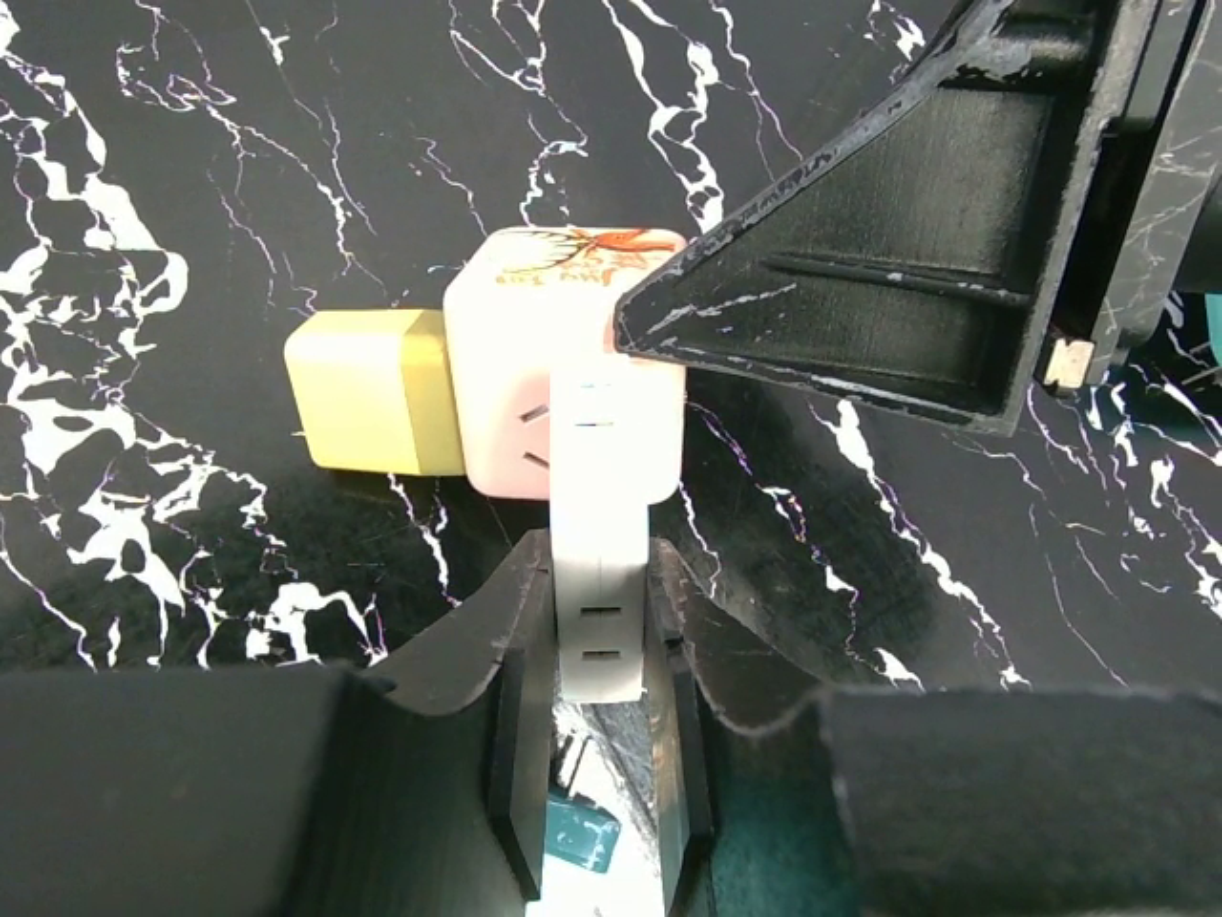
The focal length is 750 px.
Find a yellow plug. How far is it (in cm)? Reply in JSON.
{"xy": [373, 392], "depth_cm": 18.3}
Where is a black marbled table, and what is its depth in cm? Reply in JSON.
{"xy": [191, 191], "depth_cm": 23.6}
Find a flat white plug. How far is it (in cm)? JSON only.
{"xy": [596, 554], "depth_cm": 12.8}
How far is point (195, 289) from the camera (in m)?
0.23
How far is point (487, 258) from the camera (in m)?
0.18
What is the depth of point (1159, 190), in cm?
12.5
